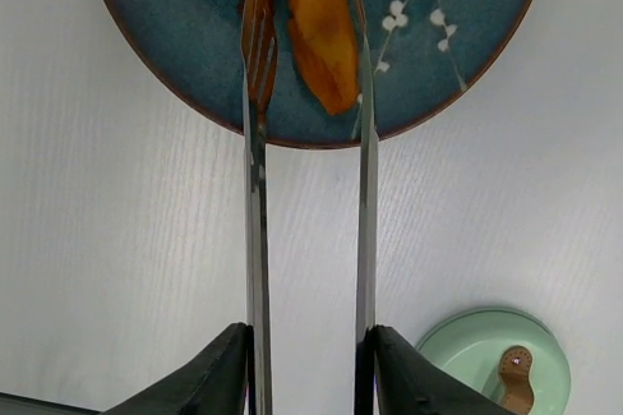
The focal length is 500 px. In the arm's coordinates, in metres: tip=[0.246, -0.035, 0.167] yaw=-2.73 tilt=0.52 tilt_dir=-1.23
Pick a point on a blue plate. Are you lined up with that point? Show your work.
Blue plate: at (442, 19)
Going straight down, the gripper lands at: (307, 215)
Gap right in the image ≈ 0.067 m
Gap up in the image ≈ 0.105 m
Image right, in the arm's axes = (cos(yaw), sin(yaw)) = (cos(-2.73), sin(-2.73)) = (-0.916, -0.400)
Image up, in the arm's axes = (-sin(yaw), cos(yaw)) = (0.400, -0.916)
Move = gap right × image right + gap up × image up = 0.067 × (-0.916, -0.400) + 0.105 × (0.400, -0.916) = (-0.019, -0.123) m
New position = tip + move = (0.246, -0.035) + (-0.019, -0.123) = (0.227, -0.158) m
Distance to move = √((-0.019)² + (-0.123)²) = 0.124 m
Lined up (within 0.02 m)? 0.124 ≥ 0.02, so no
